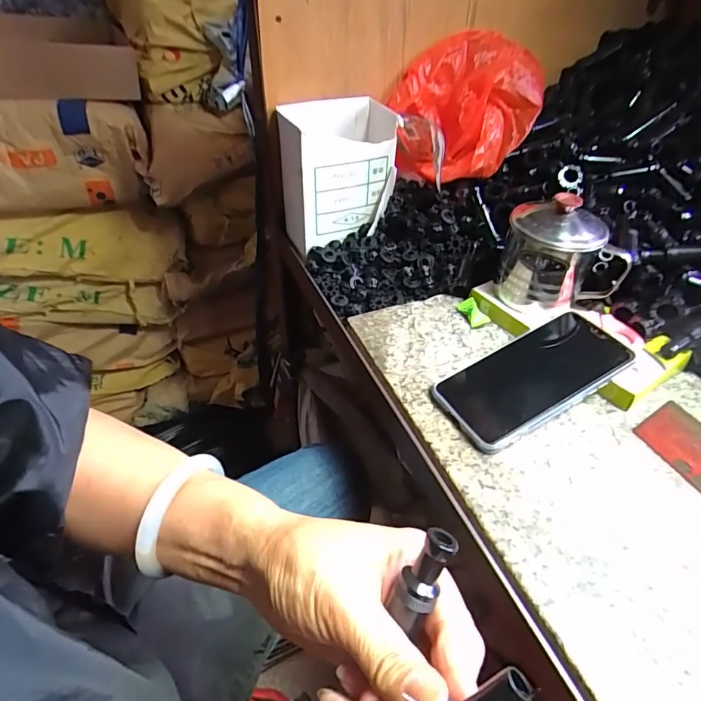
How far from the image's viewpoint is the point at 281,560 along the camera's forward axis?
0.20m

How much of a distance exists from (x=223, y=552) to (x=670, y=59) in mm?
770

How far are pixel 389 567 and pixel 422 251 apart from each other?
40.2 centimetres

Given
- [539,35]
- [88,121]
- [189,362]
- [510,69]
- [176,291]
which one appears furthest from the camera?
[189,362]

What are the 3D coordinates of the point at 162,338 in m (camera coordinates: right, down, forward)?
(-0.499, -0.031, 1.205)

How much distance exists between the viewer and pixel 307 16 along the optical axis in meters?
0.45

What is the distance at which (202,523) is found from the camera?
23.3cm

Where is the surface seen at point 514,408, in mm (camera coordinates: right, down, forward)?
(126, 45, 351)

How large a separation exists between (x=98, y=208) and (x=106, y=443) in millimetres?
821

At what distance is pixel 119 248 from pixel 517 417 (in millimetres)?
923

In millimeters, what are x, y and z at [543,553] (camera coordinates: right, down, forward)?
(121, 127, 285)

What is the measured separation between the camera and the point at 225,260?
1.08 m

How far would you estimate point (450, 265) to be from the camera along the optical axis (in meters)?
0.50

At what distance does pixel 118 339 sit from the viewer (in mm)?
1183

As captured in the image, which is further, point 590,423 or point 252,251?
point 252,251

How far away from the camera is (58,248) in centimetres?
93.2

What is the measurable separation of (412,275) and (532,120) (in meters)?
0.25

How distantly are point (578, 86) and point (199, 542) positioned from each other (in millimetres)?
719

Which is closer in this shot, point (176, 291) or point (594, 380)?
point (594, 380)

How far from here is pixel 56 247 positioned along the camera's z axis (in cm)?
92.9

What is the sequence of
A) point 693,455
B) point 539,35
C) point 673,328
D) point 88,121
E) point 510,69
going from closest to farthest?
point 693,455, point 673,328, point 510,69, point 539,35, point 88,121

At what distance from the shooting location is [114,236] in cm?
96.5

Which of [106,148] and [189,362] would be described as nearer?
[106,148]
